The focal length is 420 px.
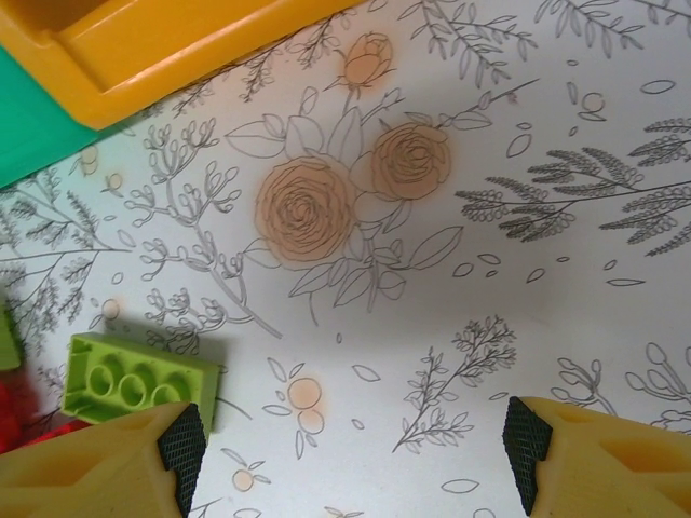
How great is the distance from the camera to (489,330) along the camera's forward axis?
0.131 m

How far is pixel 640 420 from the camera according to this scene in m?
0.118

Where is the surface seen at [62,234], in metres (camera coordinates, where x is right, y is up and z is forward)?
(-0.130, 0.011, 0.189)

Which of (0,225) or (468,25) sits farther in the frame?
(0,225)

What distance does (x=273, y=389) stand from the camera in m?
0.153

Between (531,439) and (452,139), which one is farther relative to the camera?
(452,139)

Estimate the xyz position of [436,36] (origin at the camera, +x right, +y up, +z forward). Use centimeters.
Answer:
(2.9, 7.4, 14.0)

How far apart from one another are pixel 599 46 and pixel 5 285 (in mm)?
261

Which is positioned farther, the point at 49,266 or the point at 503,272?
the point at 49,266

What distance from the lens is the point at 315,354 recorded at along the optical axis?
149 mm

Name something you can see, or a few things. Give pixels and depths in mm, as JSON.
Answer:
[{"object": "green brick", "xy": [140, 379], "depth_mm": 156}]

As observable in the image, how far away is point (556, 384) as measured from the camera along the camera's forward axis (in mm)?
125

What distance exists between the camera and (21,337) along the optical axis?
194 millimetres

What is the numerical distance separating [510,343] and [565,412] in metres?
0.049

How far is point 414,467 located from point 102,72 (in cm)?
16.1

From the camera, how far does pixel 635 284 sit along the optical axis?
119 millimetres

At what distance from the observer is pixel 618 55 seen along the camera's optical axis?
0.123 metres

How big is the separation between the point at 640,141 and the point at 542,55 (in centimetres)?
3.9
